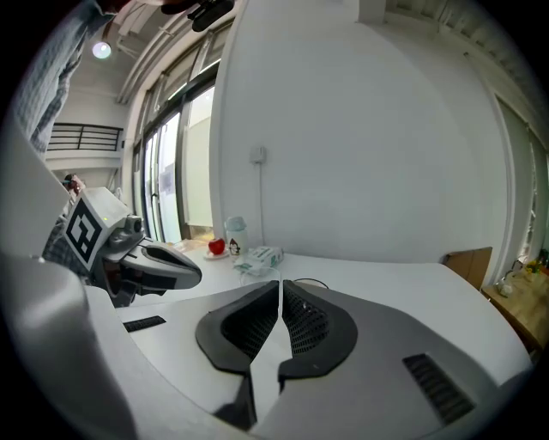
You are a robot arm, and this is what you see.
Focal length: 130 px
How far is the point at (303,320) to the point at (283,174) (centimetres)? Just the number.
63.9
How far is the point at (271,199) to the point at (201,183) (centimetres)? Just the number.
107.1
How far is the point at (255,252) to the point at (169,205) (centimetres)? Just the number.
190.2
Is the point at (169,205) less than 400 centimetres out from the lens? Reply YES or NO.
YES
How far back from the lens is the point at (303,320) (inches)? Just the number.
3.0
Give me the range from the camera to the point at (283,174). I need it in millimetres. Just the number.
642
